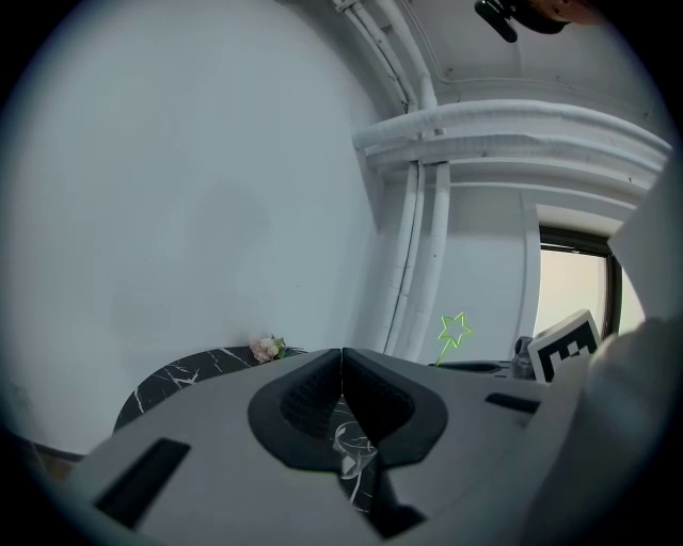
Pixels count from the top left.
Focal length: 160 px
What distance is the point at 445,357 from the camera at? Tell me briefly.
About 0.914 m from the camera.
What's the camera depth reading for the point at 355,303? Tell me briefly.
The depth is 1.264 m.
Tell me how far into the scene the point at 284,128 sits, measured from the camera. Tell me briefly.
Maybe 0.594 m.
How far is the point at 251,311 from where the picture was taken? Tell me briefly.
Approximately 0.636 m.
